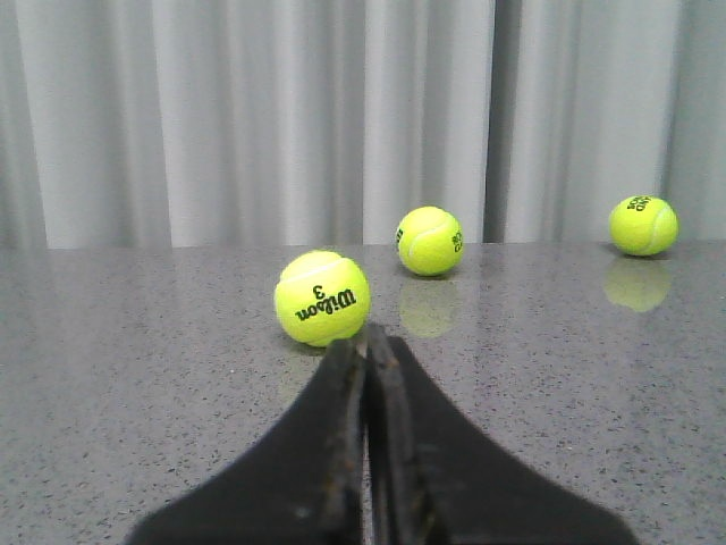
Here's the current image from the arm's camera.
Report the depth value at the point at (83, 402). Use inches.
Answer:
13.1
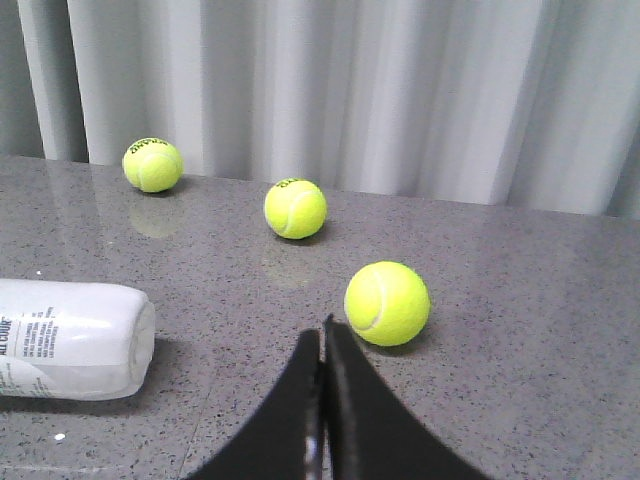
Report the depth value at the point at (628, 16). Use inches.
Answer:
22.4
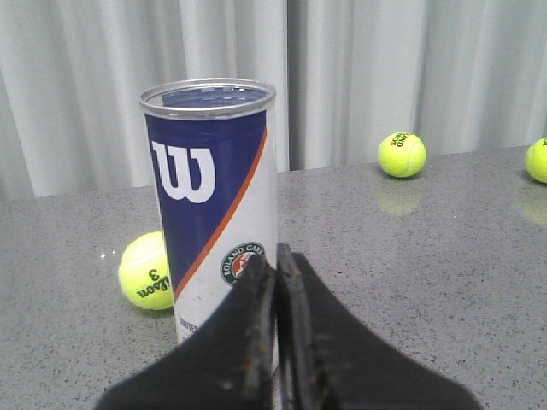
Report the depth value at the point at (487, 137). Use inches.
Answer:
29.5
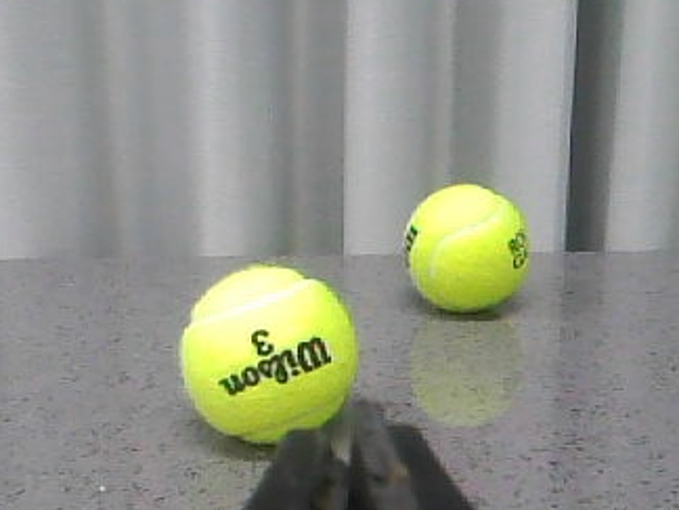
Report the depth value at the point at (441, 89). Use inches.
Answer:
26.4
